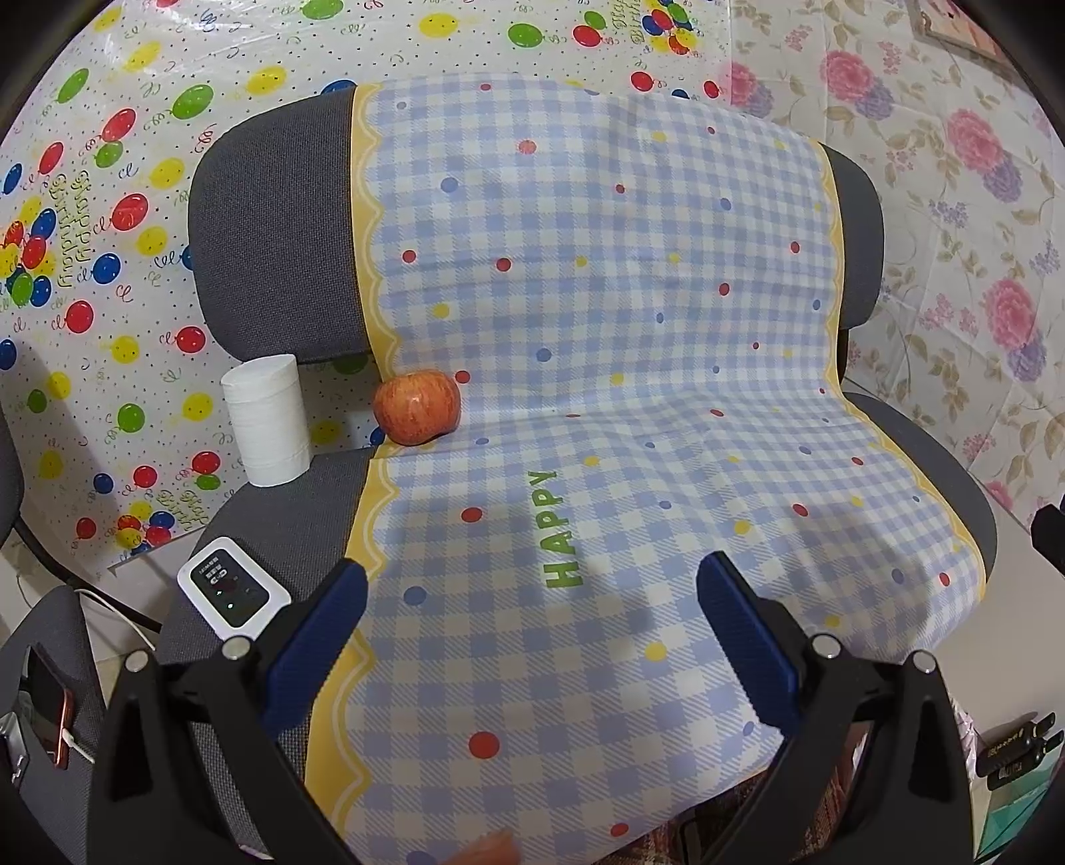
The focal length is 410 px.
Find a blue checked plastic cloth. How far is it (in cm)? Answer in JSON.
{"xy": [600, 400], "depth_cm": 43.7}
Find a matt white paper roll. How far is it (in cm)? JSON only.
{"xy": [265, 418], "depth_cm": 29.4}
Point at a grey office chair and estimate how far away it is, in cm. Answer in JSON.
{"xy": [272, 245], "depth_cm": 28.2}
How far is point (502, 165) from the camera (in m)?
0.296
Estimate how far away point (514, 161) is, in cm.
29.6
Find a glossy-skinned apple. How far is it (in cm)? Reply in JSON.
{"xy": [418, 413], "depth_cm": 34.8}
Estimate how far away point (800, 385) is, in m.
0.450
